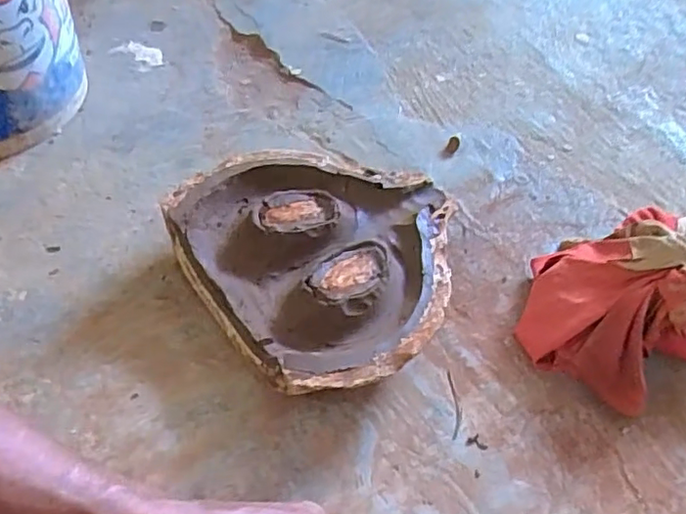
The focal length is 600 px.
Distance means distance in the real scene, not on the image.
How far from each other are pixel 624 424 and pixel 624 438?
0.042 feet

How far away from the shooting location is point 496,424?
0.52m

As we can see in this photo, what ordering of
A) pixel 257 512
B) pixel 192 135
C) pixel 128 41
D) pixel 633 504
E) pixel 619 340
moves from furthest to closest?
pixel 128 41, pixel 192 135, pixel 619 340, pixel 633 504, pixel 257 512

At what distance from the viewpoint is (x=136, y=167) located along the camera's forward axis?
689 millimetres

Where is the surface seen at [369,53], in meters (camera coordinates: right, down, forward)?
(0.036, -0.281, 0.832)

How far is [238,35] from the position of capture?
33.52 inches

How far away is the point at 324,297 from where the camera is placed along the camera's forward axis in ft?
1.72

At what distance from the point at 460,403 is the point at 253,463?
18.5 cm

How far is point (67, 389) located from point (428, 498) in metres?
0.32

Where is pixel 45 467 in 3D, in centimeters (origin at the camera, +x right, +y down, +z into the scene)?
(-15.3, 10.8, 31.0)

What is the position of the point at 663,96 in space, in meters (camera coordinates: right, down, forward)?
(0.426, -0.214, 0.806)

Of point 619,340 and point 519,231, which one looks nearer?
point 619,340

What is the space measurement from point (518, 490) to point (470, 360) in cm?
12.1

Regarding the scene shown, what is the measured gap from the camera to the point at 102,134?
2.346 ft

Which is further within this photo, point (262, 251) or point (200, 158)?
point (200, 158)

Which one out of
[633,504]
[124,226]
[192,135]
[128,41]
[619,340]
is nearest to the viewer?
[633,504]

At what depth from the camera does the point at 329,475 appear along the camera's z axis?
0.48m

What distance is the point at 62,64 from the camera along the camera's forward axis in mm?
686

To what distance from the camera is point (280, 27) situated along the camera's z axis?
0.88 m

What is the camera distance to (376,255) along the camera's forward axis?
0.56 meters

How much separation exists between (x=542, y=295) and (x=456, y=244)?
10.7cm

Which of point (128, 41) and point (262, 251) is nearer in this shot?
point (262, 251)

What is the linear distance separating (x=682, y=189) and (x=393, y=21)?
0.46 meters
